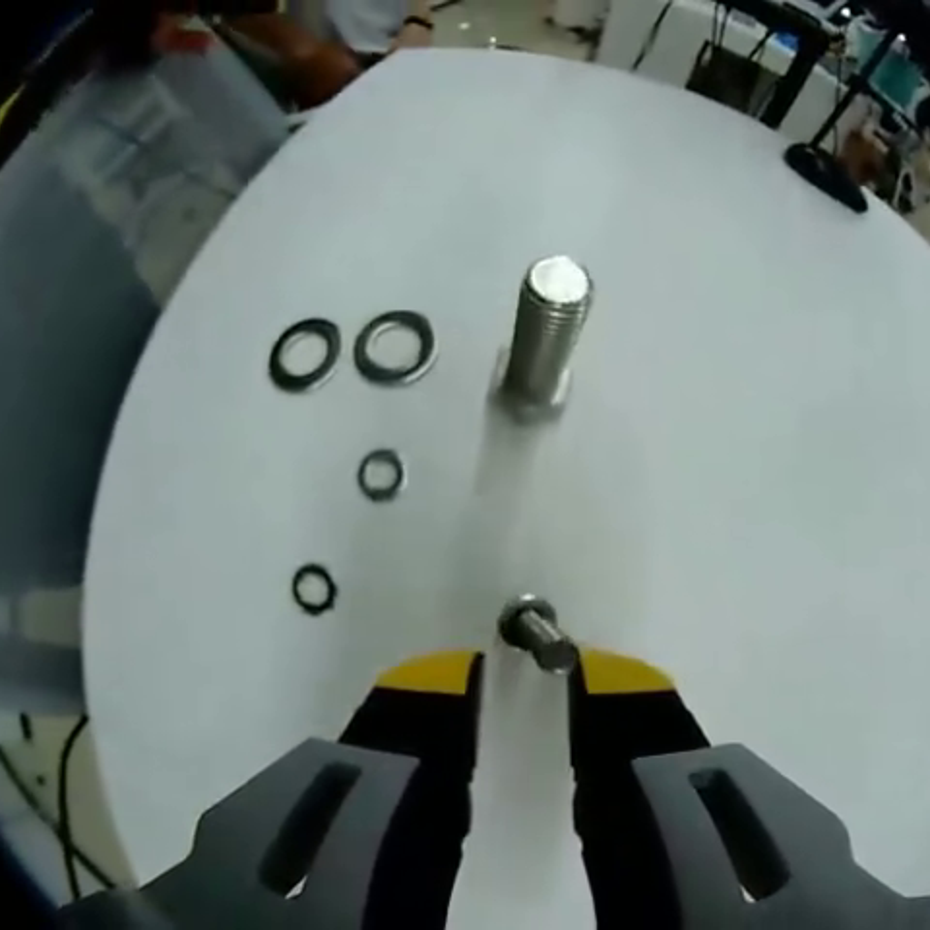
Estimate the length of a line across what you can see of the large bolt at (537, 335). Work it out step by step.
Actual span ≈ 1.8 cm
Edges: (514, 329), (574, 345)
Span in pixels = sqrt((574 - 514)^2 + (345 - 329)^2) = 62 px
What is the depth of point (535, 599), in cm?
13.9
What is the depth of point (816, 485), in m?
0.158
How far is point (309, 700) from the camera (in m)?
0.124
